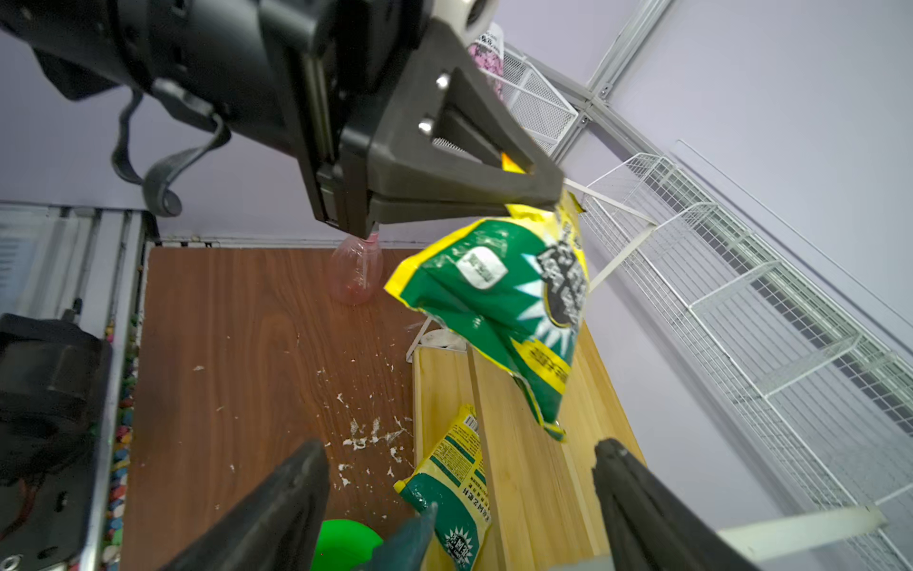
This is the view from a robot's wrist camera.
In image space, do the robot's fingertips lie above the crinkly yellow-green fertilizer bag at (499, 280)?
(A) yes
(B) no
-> (B)
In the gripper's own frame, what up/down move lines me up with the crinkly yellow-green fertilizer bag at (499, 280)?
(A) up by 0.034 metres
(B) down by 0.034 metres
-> (A)
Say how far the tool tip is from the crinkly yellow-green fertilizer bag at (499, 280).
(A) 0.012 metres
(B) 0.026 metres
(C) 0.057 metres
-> (C)
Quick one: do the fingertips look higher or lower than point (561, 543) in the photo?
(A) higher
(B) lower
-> (A)
